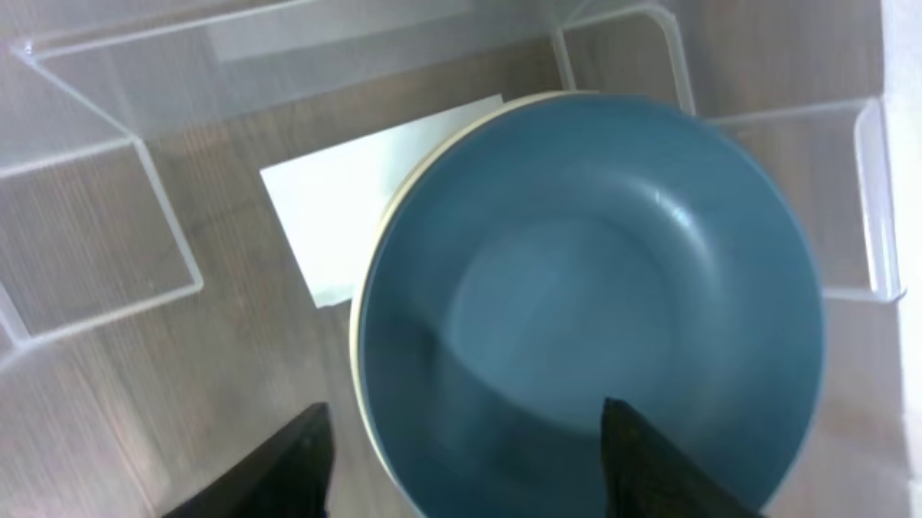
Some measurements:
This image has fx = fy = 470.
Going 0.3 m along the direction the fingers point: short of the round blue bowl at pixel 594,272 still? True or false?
false

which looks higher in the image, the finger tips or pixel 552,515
the finger tips

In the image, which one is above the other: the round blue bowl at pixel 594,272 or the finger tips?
the round blue bowl at pixel 594,272

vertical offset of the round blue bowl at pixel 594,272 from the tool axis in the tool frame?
0.036 m down

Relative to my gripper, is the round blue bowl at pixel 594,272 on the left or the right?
right

